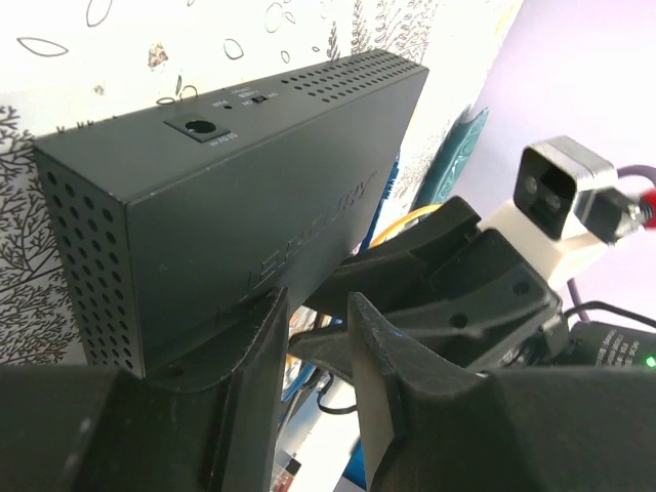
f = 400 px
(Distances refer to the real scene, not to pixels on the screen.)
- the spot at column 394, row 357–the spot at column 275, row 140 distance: 2.2 inches
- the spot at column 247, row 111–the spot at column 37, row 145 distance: 1.8 inches
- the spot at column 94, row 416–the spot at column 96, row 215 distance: 1.9 inches
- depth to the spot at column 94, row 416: 1.2 inches
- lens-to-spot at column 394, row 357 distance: 3.3 inches
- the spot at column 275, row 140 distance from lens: 3.8 inches
